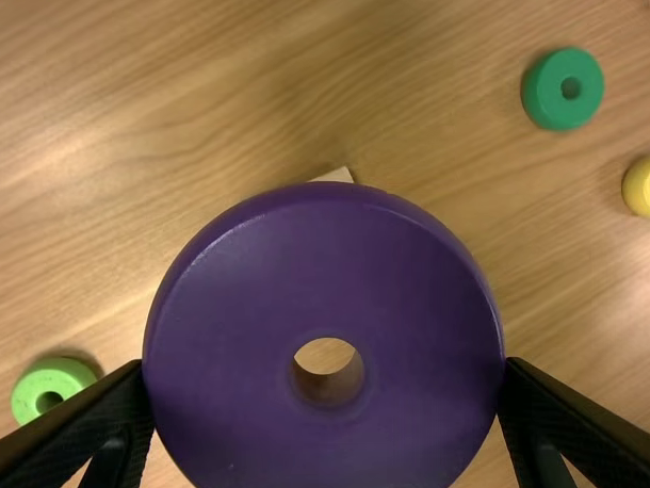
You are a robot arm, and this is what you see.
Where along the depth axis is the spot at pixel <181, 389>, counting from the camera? 7.9 centimeters
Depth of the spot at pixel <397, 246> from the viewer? 7.7 centimeters
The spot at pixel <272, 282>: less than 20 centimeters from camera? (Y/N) Y
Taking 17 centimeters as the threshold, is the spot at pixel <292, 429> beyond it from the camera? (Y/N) N
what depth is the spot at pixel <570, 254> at 33.6 centimeters
